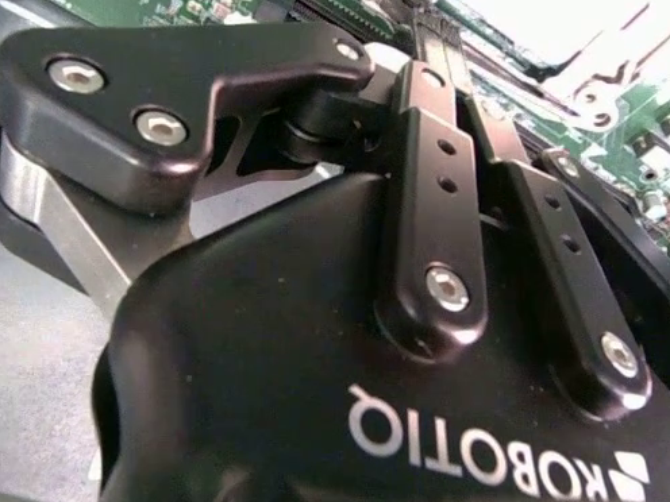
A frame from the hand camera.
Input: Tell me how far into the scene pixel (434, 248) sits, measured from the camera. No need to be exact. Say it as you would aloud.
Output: Three inches.
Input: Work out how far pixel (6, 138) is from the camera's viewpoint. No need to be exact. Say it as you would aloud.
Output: Three inches.
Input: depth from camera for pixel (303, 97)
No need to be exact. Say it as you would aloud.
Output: Five inches.
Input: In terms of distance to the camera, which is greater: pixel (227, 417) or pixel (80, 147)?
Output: Pixel (80, 147).
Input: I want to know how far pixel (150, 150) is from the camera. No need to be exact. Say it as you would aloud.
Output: Three inches.
